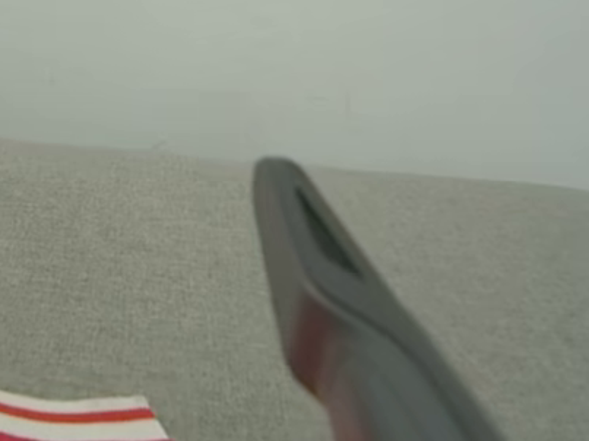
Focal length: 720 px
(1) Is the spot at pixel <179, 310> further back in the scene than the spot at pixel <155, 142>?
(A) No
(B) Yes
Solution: A
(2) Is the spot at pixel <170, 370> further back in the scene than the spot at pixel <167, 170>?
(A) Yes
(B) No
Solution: B
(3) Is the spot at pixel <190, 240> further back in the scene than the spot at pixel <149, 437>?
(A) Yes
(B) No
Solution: A
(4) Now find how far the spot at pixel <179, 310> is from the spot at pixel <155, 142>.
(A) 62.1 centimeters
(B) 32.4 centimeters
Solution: B
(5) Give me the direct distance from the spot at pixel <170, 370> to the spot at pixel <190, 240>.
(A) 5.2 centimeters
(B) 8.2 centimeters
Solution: B
